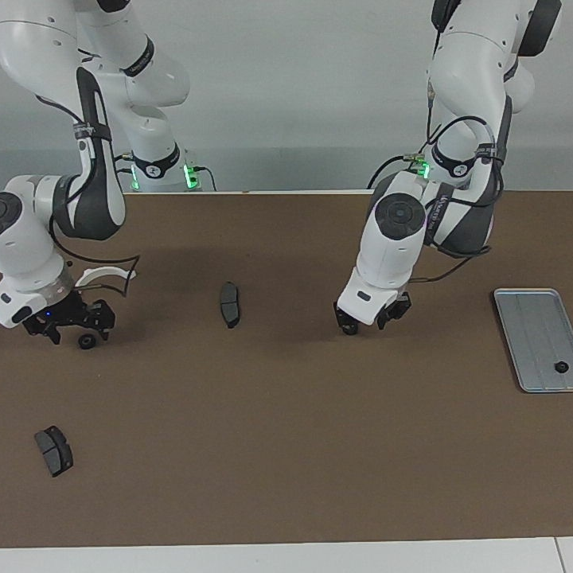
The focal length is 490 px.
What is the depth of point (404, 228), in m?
0.653
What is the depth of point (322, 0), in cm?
146.9
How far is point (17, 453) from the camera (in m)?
0.853
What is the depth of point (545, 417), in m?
0.907
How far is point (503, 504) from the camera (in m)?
0.820
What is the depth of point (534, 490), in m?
0.831
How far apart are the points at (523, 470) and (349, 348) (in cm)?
37.8
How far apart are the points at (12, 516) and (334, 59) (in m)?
1.509
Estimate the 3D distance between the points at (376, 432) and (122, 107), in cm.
91.3
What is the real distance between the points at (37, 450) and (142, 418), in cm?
18.0
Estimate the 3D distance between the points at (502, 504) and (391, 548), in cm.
20.4
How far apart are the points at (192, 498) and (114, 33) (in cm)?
87.4
